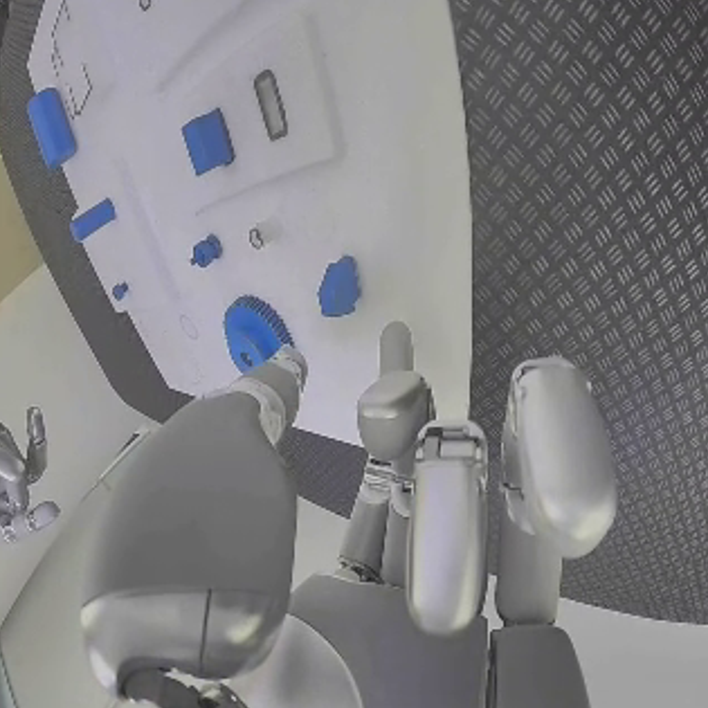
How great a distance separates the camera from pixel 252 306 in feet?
0.587

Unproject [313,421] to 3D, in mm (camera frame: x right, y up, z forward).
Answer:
(-30, -40, 221)

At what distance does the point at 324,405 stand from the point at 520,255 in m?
0.142

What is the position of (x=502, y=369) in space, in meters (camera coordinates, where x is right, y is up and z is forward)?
(0.075, -0.005, 0.143)

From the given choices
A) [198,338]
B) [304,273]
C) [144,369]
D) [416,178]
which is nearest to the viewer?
[416,178]

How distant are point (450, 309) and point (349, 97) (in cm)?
8.3

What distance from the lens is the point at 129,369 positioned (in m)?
0.424

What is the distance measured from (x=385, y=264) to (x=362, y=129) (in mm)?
48

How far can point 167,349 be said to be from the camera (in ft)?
0.958

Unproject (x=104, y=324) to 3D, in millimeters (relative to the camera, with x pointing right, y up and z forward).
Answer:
(-395, 51, 384)

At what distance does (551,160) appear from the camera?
0.093m

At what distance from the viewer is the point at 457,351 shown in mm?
143

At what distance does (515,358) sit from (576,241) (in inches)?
2.09

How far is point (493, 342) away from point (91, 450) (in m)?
1.470

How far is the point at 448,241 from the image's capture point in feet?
0.399

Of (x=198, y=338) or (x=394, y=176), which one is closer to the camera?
(x=394, y=176)

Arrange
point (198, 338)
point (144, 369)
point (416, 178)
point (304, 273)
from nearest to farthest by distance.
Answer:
1. point (416, 178)
2. point (304, 273)
3. point (198, 338)
4. point (144, 369)

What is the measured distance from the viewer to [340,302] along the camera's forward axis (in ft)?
0.448

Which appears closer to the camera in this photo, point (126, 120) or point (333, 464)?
point (126, 120)

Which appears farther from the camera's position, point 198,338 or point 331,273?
point 198,338

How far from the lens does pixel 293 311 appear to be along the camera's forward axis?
6.90 inches

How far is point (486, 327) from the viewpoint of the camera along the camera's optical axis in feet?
0.446

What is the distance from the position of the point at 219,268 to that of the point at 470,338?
156mm
